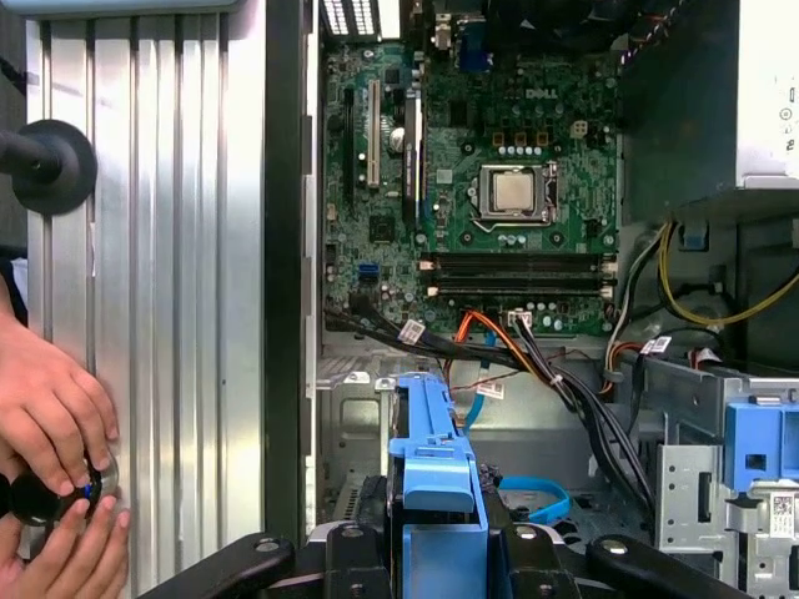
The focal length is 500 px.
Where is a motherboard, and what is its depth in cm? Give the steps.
Position in the image: (472, 162)
Opposite edges: (324, 185), (616, 192)
Apparent span = √((616 − 324)² + (192 − 185)²) = 292 px
Actual span ≈ 24.4 cm
Depth = focal length × actual span / apparent span = 500 × 24.4 / 292 = 41.8 cm
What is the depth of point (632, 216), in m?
0.401
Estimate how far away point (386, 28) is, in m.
0.391
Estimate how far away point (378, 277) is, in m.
0.414
